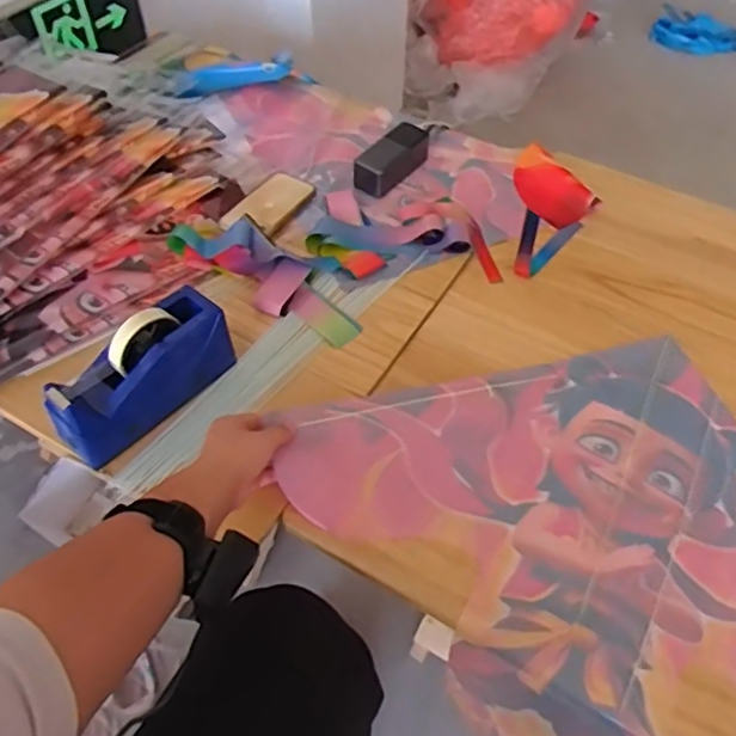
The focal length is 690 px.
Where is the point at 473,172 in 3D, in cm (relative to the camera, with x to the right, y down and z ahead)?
(15.7, -29.1, 102.1)

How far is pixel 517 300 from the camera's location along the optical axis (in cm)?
90.8

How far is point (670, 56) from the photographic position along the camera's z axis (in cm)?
221.9

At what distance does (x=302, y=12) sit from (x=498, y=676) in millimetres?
1375

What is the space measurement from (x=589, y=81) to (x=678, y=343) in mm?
1518

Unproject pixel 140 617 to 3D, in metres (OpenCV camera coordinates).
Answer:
(-0.162, 0.178, 0.489)

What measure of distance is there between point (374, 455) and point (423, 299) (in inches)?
9.89

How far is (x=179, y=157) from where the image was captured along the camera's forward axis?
3.226 feet

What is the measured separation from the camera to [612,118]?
2.048 m

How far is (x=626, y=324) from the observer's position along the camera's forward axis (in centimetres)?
89.1

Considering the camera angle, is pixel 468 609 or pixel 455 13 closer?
pixel 468 609

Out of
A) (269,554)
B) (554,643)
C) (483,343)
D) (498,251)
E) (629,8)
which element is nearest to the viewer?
(554,643)

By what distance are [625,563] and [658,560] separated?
35 mm

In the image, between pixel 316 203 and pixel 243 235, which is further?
pixel 316 203

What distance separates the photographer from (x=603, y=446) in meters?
0.760

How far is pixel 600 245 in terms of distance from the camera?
960 millimetres

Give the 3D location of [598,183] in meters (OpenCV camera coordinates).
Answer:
(0.346, -0.277, 1.031)

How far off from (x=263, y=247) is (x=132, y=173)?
0.724 ft

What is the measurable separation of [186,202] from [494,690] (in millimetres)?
724

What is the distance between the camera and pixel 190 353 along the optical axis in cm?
74.6

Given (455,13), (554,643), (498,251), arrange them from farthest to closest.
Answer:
(455,13) → (498,251) → (554,643)

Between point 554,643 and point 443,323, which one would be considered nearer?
point 554,643

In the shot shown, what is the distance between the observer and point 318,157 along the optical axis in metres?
1.086
